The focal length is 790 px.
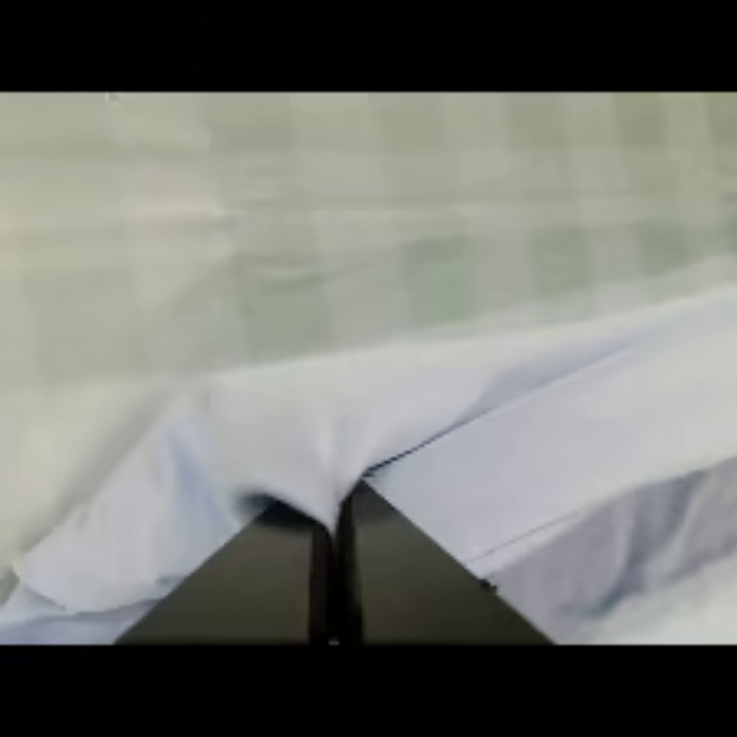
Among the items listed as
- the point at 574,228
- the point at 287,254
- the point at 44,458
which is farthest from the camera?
the point at 574,228

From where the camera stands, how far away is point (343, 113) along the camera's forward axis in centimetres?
32.2

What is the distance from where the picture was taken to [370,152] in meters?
0.327

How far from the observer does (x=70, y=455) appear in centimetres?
26.4

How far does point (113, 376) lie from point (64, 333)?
0.071 feet

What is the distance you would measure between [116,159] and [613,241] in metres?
0.239

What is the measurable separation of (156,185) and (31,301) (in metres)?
0.061

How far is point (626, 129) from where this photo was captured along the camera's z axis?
0.398 meters

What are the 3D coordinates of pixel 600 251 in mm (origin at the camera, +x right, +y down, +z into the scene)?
(125, -63, 383)

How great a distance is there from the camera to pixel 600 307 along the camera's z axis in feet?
1.248

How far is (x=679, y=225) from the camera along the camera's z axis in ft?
1.347

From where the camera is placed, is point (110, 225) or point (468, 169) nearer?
point (110, 225)

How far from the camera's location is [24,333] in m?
0.258

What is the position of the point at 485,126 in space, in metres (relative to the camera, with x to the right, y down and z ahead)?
(0.064, -0.115, 0.356)

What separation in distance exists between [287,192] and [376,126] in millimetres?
53

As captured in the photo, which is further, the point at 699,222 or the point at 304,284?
the point at 699,222

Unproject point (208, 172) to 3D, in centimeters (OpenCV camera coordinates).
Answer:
(-5.0, -7.8, 29.4)

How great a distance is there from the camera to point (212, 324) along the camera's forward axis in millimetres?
290

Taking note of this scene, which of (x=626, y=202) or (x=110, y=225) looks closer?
(x=110, y=225)

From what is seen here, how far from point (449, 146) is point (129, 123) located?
13.8 centimetres

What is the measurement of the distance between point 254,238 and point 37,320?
85mm

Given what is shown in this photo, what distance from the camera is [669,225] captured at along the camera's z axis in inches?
16.03

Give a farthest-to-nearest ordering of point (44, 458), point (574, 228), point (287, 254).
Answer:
point (574, 228) > point (287, 254) > point (44, 458)
